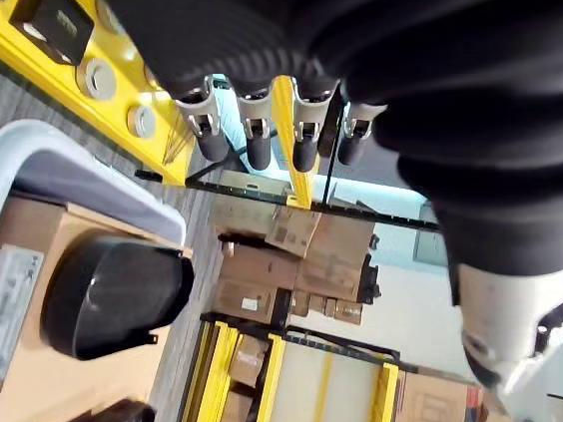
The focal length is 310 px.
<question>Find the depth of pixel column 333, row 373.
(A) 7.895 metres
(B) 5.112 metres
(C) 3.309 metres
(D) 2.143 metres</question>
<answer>D</answer>
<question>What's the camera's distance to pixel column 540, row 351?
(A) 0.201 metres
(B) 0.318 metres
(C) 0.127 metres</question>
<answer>C</answer>
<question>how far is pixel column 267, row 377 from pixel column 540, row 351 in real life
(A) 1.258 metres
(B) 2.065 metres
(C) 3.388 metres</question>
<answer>B</answer>
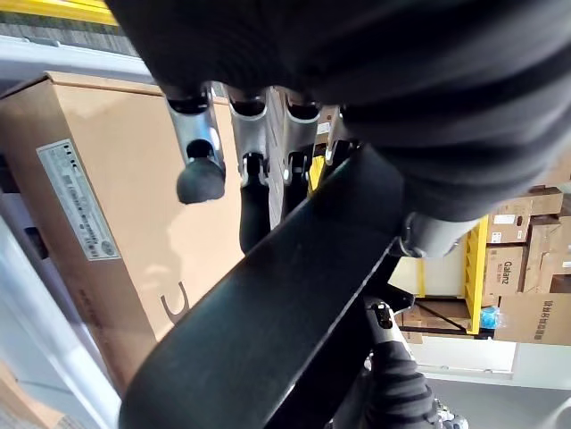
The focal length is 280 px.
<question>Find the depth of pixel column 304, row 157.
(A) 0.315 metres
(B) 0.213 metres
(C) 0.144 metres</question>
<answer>C</answer>
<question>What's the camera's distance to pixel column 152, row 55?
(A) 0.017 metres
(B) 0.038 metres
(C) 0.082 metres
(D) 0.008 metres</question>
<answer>C</answer>
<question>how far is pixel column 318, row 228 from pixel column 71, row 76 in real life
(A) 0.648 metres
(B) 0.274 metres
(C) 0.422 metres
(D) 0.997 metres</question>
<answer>B</answer>
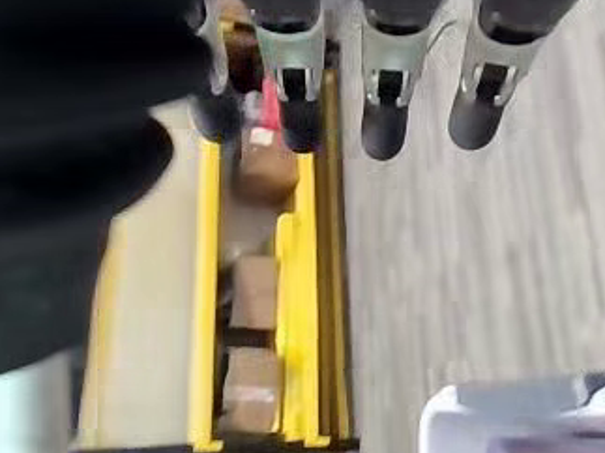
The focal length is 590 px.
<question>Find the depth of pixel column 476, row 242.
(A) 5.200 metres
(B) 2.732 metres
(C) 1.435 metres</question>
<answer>C</answer>
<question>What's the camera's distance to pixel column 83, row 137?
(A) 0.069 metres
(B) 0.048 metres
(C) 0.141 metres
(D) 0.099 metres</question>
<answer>A</answer>
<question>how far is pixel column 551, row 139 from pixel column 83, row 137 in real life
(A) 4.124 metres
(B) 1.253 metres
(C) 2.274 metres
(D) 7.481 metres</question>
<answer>B</answer>
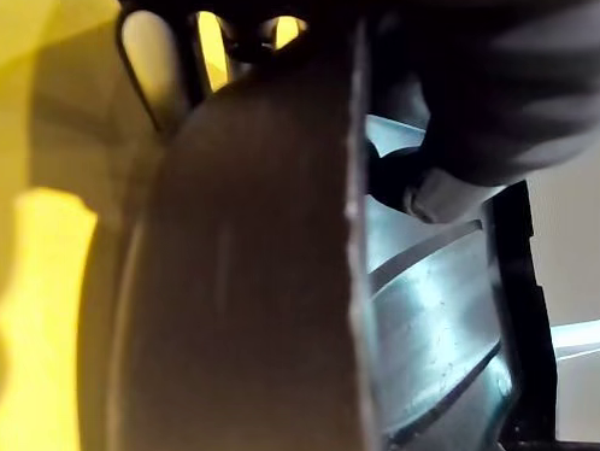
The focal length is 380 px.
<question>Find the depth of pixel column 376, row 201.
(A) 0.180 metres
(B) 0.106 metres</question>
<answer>B</answer>
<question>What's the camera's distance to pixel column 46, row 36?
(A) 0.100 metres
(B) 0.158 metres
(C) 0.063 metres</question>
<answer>A</answer>
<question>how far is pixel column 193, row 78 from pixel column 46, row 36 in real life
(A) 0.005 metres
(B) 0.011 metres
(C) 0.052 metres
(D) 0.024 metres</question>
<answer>C</answer>
